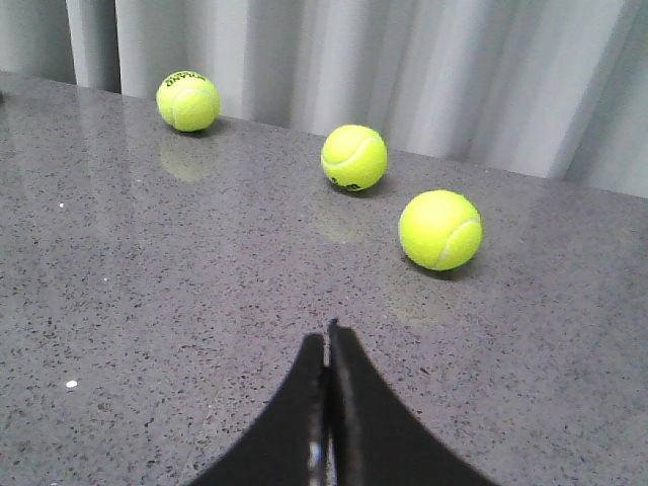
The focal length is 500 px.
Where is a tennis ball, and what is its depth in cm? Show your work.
Location: (439, 225)
Endpoints: (399, 229), (482, 229)
Size in the image = 482 - 399 = 83 px
True size ≈ 6.6 cm
Depth = focal length · true size / size in the image = 500 · 6.6 / 83 = 39.8 cm
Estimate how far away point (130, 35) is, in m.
0.617
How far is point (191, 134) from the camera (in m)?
0.583
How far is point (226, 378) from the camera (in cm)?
30.2
